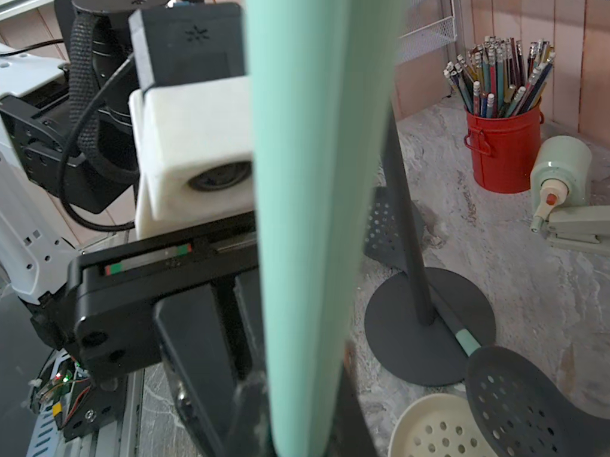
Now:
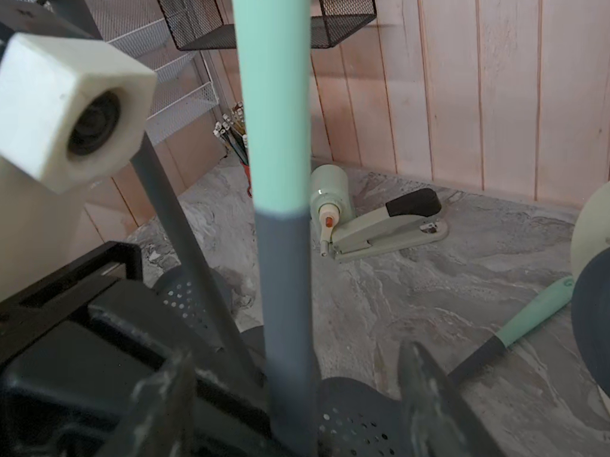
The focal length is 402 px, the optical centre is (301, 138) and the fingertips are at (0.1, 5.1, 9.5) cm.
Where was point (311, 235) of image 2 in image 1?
[522, 206]
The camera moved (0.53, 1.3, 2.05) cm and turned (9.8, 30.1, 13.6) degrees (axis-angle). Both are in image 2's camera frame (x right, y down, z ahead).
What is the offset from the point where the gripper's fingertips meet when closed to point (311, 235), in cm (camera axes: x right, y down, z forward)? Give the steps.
Match in image 1: (522, 206)
Lens distortion: small
Corrected for the turn = (522, 206) rotated by (-9.8, -30.1, -13.6) degrees = (312, 240)
Shift in y = 240 - 235 = 5 px, too small to triangulate
Estimated depth ≈ 8.4 cm
Right of the camera = (x - centre x) · depth / focal length = (311 - 301) · 8.4 / 402 = 0.2 cm
Down from the camera = (y - centre y) · depth / focal length = (235 - 138) · 8.4 / 402 = 2.0 cm
From the fingertips = (right, down, depth) - fingertips = (0.2, 2.0, 8.4) - (0.1, 5.1, 9.5) = (0.1, -3.1, -1.1) cm
Between the fingers? no
